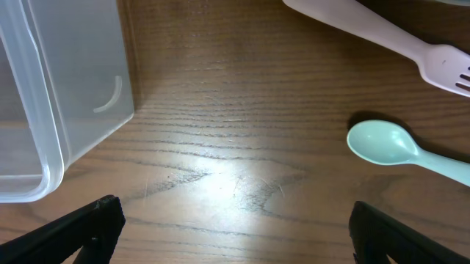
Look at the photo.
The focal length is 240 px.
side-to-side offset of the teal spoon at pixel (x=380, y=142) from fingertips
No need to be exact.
It comes to 11 centimetres to the right.
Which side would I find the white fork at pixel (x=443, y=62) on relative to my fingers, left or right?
Right for the white fork at pixel (x=443, y=62).
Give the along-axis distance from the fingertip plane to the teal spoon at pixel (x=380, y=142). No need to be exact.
About 9 centimetres.
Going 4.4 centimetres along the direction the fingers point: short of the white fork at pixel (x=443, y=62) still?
yes
